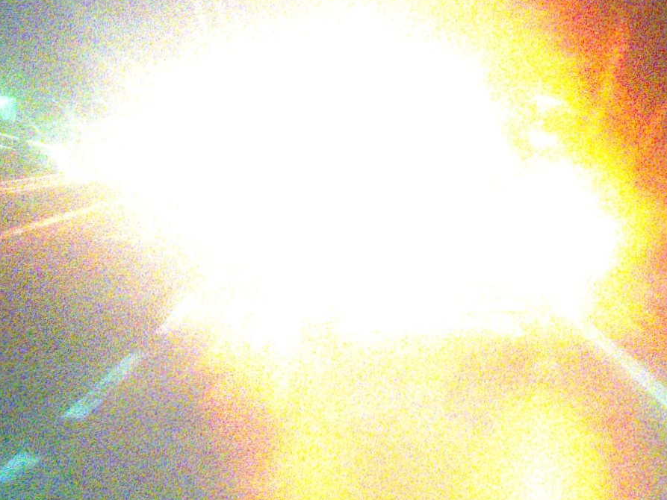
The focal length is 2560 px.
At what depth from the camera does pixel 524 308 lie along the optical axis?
53.8 feet

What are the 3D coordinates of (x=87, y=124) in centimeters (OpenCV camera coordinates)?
(-518, -264, 5431)

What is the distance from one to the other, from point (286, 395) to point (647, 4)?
25.3 meters

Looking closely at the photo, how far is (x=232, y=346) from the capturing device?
16.7m

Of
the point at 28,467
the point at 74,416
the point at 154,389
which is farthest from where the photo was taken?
the point at 154,389

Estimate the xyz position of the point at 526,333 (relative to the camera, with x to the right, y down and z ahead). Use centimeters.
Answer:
(125, 55, 1664)

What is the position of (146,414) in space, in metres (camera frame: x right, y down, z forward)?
(-1.05, 0.92, 14.40)

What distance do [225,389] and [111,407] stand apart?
1381mm

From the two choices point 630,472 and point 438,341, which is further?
point 438,341

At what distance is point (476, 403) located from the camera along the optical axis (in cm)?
1603

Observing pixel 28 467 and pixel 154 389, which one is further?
pixel 154 389

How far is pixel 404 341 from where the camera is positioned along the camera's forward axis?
16414mm

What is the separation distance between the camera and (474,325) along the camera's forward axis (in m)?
16.4

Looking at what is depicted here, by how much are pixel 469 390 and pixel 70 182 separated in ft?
127

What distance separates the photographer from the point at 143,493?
11.1 m

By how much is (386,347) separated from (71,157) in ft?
127

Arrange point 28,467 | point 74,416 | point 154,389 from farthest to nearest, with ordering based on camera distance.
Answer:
point 154,389
point 74,416
point 28,467

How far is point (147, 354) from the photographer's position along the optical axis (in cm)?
1756

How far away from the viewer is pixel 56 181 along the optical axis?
54376mm

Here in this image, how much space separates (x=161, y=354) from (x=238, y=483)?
6.73 metres

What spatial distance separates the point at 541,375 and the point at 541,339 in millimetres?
238

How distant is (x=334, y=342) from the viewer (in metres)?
16.5
